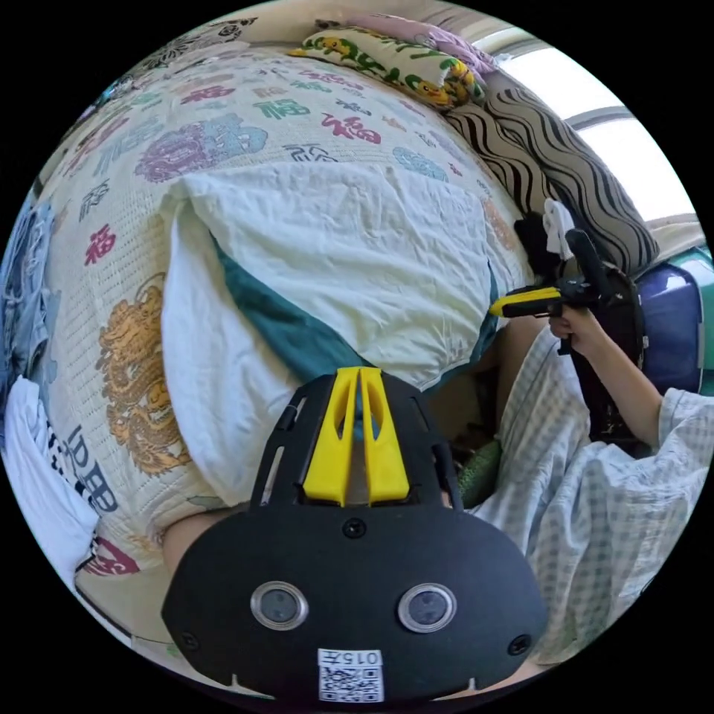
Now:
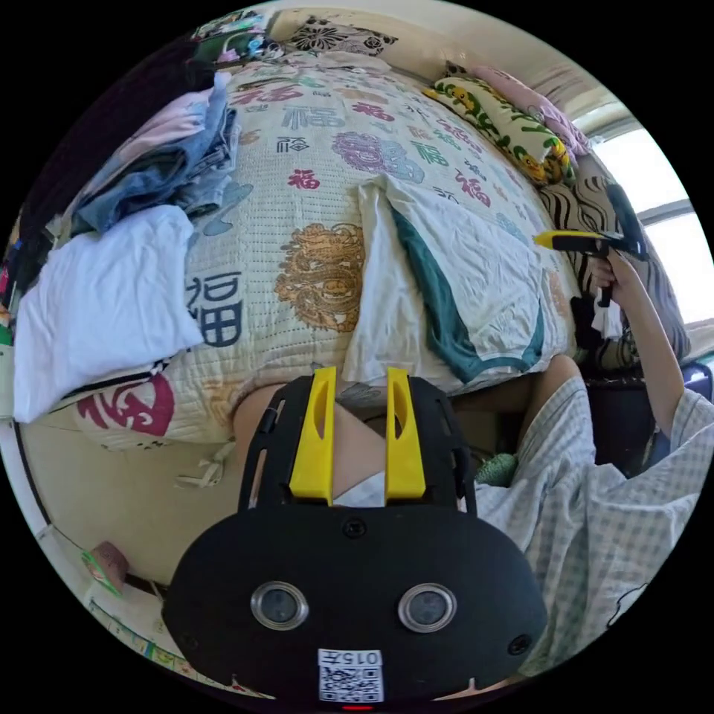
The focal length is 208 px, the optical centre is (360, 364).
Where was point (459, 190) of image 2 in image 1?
[327, 136]
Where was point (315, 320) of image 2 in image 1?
[153, 466]
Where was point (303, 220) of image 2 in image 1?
[105, 309]
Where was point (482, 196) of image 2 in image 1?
[366, 134]
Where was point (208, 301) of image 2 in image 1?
[80, 467]
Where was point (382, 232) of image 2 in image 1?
[193, 265]
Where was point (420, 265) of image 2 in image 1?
[257, 293]
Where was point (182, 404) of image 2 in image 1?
[131, 553]
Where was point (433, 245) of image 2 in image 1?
[278, 242]
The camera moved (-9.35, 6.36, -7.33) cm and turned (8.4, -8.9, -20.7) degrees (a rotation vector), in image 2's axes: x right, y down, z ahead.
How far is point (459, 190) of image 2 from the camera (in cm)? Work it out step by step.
Same point in image 1: (327, 136)
Lens distortion: too large to triangulate
Depth by eye ≈ 27.6 cm
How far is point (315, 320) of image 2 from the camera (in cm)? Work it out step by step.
Same point in image 1: (153, 466)
Lens distortion: too large to triangulate
Depth by eye ≈ 16.9 cm
